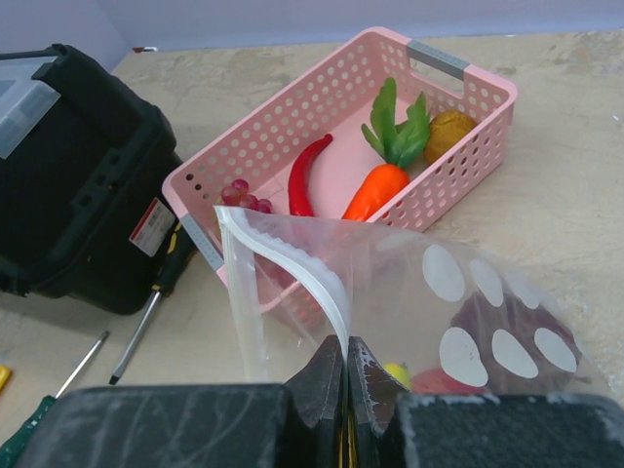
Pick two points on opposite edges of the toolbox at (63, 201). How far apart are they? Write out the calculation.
Physical size ≈ 21.5 cm
Edges: (63, 45), (63, 295)
Size in pixels = 295 - 45 = 250 px
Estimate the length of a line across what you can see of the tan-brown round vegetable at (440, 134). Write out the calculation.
Physical size ≈ 5.3 cm
Edges: (424, 148), (465, 113)
Size in pixels = sqrt((465 - 424)^2 + (148 - 113)^2) = 54 px
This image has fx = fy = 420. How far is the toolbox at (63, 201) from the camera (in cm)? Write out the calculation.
Distance = focal length * physical size / size in pixels = 420 * 21.5 / 250 = 36.1 cm
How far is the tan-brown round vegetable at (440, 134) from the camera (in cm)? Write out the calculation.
Distance = focal length * physical size / size in pixels = 420 * 5.3 / 54 = 41.2 cm
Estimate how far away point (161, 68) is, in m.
0.738
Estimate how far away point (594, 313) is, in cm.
32.7
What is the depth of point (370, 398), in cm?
8.5
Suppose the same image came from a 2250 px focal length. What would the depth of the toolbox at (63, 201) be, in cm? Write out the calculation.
Distance = focal length * physical size / size in pixels = 2250 * 21.5 / 250 = 193.5 cm
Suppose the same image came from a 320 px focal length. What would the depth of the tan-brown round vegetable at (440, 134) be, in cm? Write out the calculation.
Distance = focal length * physical size / size in pixels = 320 * 5.3 / 54 = 31.4 cm
